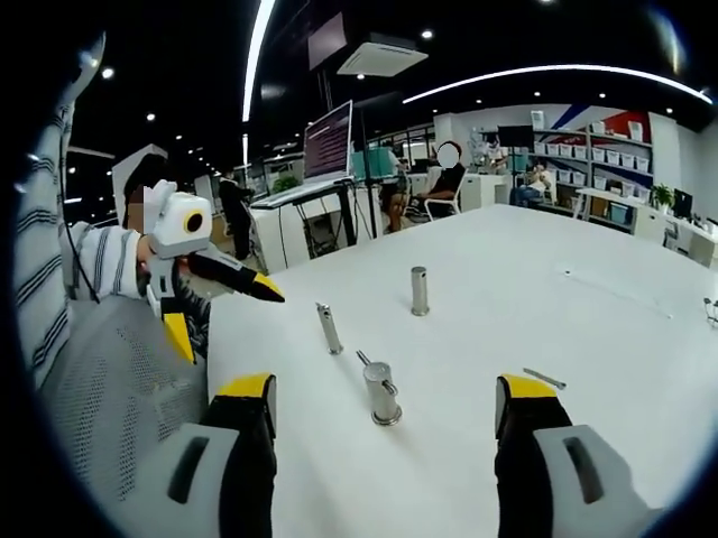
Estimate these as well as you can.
Q1. Which has the larger distance to the camera, pixel column 543, row 135 or pixel column 350, row 368?
A1. Pixel column 543, row 135

Q2. Which one is closer to the lens, pixel column 386, row 432 or pixel column 472, row 305, in this image?
A2. Pixel column 386, row 432

Q3. how far away is pixel column 291, row 237 from the camera in this shot
No need to be exact. Spell it out.
A3. One hundred ninety-eight centimetres

Q4. Is pixel column 226, row 335 nearer to the point the photo was taken from than pixel column 405, row 362? Write 1 for yes and 0 for no.
A4. 0

Q5. How far is pixel column 543, row 135 to pixel column 226, row 335? No need to be exact. Spell it out.
A5. Five hundred sixty-four centimetres

Q6. How far off is pixel column 472, row 305 from pixel column 386, row 432? No need to be exact. Spell it out.
A6. Twenty-two centimetres

